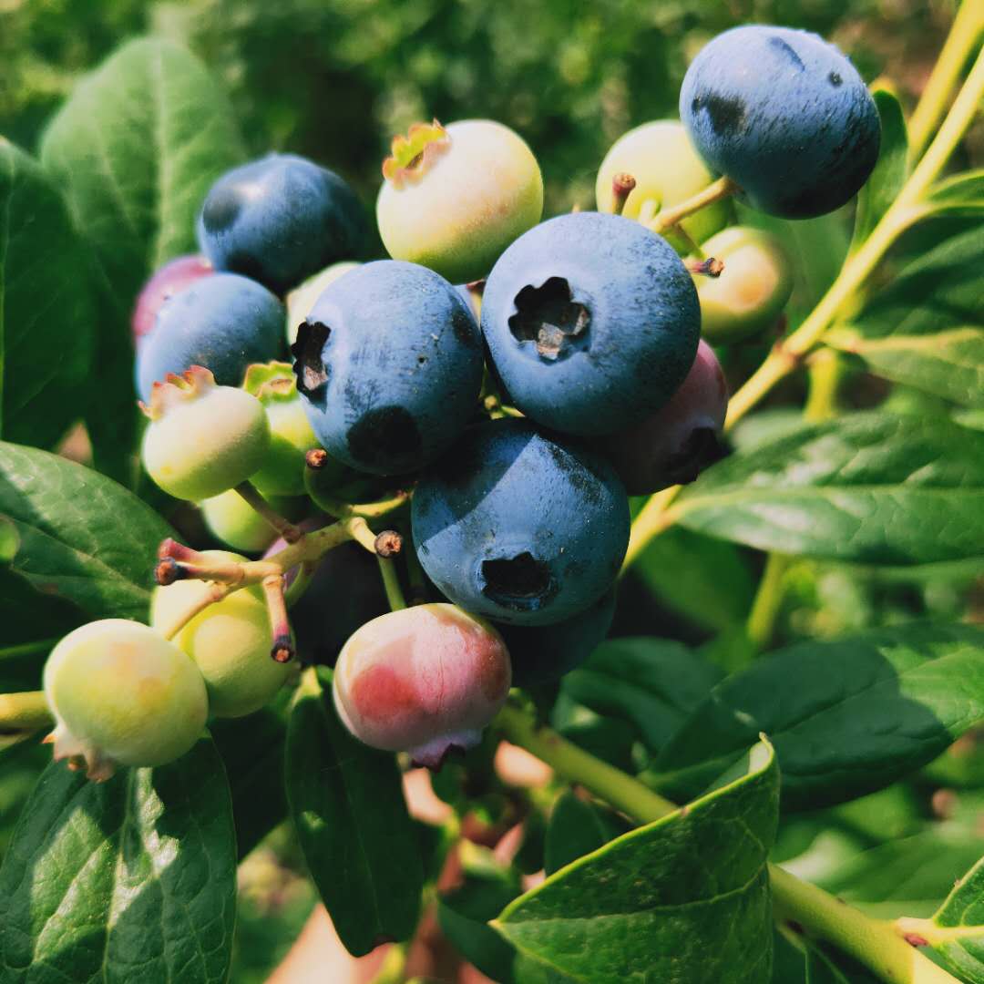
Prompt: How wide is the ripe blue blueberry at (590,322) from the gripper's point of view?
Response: 0.6in

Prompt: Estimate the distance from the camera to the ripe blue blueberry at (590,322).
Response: 3.8in

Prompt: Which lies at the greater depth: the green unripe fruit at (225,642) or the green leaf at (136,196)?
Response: the green leaf

